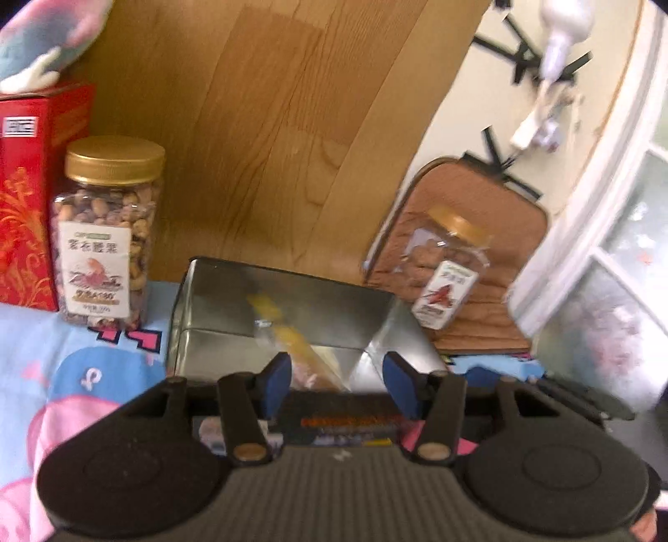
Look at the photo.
Along the viewing direction, how far away is the tin seen at column 196, row 317? Measure in cm.
25.7 cm.
Please determine whether the surface at column 419, row 83 is closer to the camera than the surface at column 155, row 324. (Y/N)
N.
The surface at column 129, row 289 — depth? Measure in cm.
21.2 cm.
How long would a straight line from the tin seen at column 196, row 317 to the surface at column 198, row 186 be? Measure in cm.
15.5 cm.
Depth reading at the surface at column 198, row 186? Measure in cm.
31.2 cm.
Work out how far the surface at column 437, row 66 is from the camera's viewpoint. Measure in cm.
29.1 cm.
How far from the surface at column 129, row 289 is the surface at column 437, row 66? Measure in cm.
40.2 cm.
Which is the closer of the two, the surface at column 171, row 187 or the surface at column 512, row 422?
The surface at column 512, row 422.
